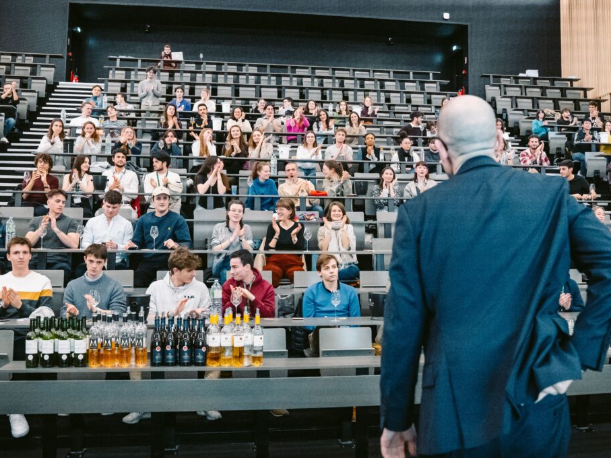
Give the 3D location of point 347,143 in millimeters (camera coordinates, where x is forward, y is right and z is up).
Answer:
(8941, 547, 1109)

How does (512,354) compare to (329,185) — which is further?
(329,185)

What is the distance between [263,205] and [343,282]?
5.97ft

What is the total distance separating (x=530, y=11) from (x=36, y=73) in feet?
33.7

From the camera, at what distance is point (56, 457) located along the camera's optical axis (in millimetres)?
3263

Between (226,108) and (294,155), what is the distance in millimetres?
2632

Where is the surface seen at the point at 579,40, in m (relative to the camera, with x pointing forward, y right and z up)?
(14.31, 5.86, 4.03)

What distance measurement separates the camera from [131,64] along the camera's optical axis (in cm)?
1525

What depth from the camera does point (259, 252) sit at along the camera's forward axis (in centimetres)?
546

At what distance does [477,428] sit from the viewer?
127cm

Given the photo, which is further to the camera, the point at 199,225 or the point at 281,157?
the point at 281,157

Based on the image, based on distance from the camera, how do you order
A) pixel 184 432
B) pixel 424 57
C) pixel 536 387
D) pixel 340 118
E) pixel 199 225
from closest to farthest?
pixel 536 387 < pixel 184 432 < pixel 199 225 < pixel 340 118 < pixel 424 57

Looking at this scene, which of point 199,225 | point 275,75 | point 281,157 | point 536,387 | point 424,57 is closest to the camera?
point 536,387

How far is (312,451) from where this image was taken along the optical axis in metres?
3.69

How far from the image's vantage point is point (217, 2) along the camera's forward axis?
46.8 ft

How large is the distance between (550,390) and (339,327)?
2.70 m

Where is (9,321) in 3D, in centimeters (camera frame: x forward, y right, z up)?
(398, -163, -51)

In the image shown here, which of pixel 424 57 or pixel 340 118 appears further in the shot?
pixel 424 57

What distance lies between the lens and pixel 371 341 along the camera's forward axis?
13.3ft

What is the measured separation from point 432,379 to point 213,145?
277 inches

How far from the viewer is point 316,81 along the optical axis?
13.2 metres

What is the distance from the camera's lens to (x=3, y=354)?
11.8ft

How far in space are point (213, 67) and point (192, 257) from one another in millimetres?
10106
